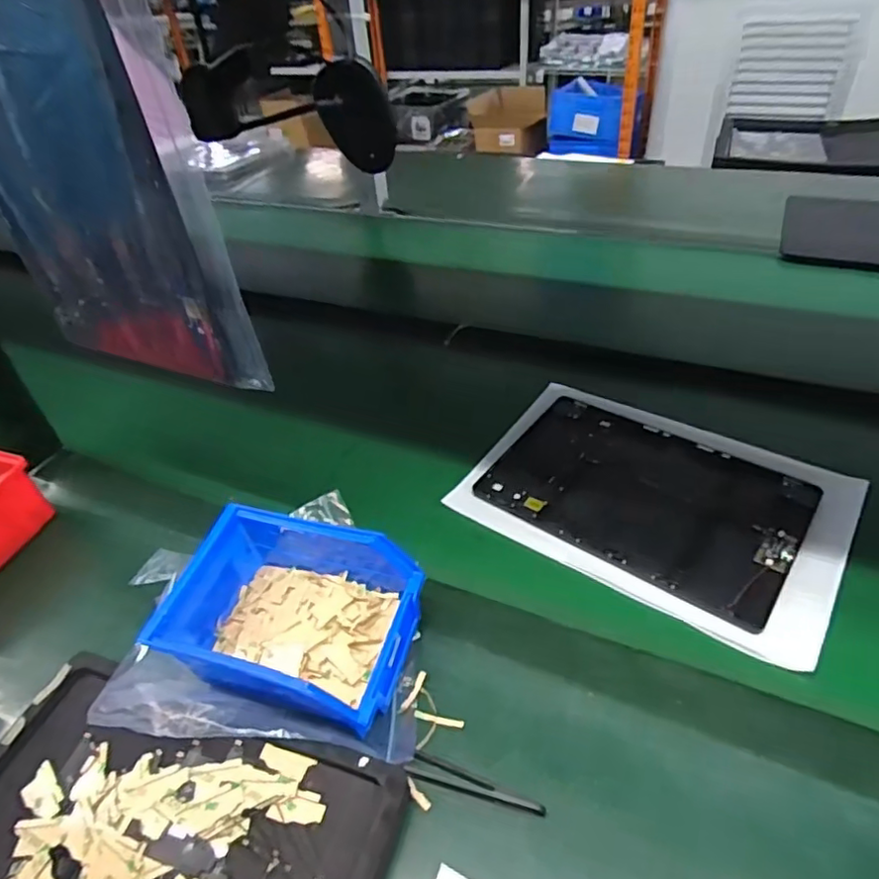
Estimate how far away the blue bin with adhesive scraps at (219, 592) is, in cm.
38.6
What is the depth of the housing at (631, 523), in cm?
49.1
